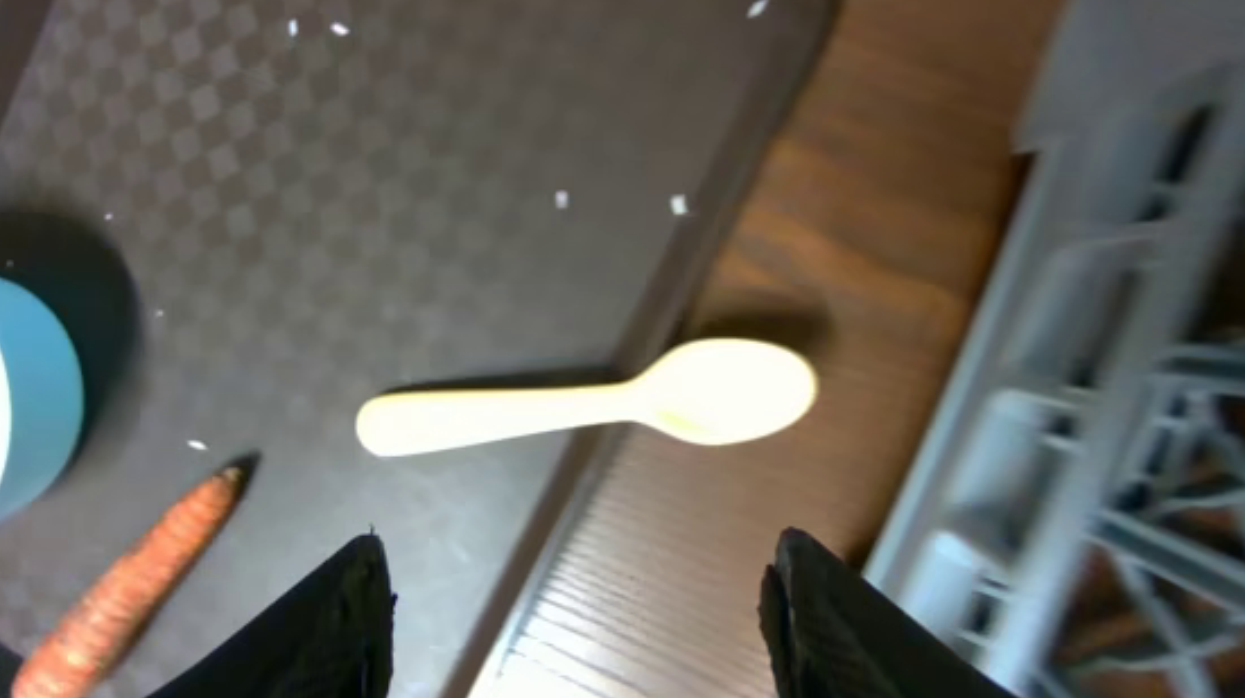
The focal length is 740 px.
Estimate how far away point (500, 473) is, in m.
0.27
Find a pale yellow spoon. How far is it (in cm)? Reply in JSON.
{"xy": [721, 394], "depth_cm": 24.8}
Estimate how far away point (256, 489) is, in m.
0.29
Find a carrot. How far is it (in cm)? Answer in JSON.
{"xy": [68, 665], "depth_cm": 27.7}
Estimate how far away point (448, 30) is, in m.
0.27
